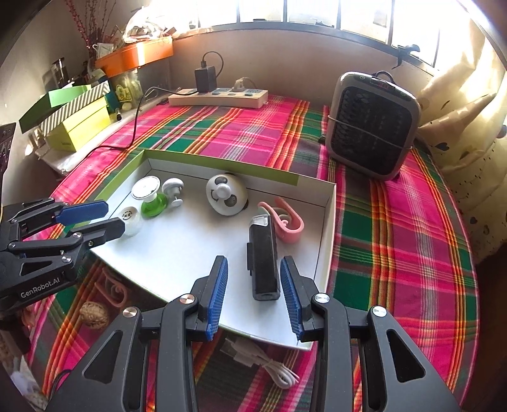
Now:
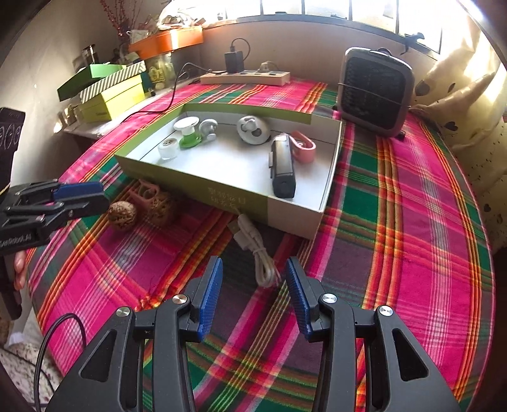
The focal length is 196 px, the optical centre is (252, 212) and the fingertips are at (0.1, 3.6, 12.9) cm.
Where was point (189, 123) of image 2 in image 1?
[149, 190]
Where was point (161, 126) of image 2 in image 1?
[121, 182]
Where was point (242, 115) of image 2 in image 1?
[212, 171]
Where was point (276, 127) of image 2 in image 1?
[254, 186]
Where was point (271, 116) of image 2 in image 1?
[248, 173]
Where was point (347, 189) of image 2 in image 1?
[339, 275]
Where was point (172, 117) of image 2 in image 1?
[131, 169]
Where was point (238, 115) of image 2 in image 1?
[208, 170]
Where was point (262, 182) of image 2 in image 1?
[239, 281]
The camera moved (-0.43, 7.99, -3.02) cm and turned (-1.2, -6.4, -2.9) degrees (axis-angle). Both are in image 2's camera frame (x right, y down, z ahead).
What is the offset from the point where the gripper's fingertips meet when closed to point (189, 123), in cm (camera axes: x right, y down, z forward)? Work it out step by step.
Match in image 1: (149, 190)
Lens distortion: too large to triangulate
Estimated depth ≈ 21.7 cm
Right of the camera ≈ -7.8 cm
Down from the camera ≈ -11.2 cm
Offset = (right, down, depth) - fingertips = (-7.8, -11.2, 21.7) - (0.1, 3.6, 12.9) = (-7.9, -14.8, 8.8) cm
Would closing now pinch that exact spot? no
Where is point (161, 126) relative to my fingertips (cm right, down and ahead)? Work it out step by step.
Match in image 1: (121, 182)
Lens distortion: too large to triangulate
Estimated depth ≈ 24.5 cm
Right of the camera ≈ -13.3 cm
Down from the camera ≈ -12.6 cm
Offset = (right, down, depth) - fingertips = (-13.3, -12.6, 24.5) - (0.1, 3.6, 12.9) = (-13.4, -16.2, 11.6) cm
Would closing now pinch that exact spot? no
